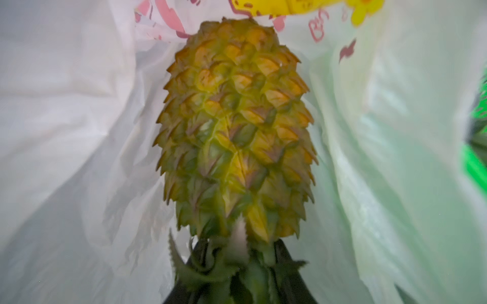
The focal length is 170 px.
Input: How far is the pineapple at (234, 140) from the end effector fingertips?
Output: 0.059 meters
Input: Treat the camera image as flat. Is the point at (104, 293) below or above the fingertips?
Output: below
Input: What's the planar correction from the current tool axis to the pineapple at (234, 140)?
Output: 0.003 meters left / 0.058 meters up
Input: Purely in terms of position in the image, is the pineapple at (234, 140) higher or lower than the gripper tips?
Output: higher
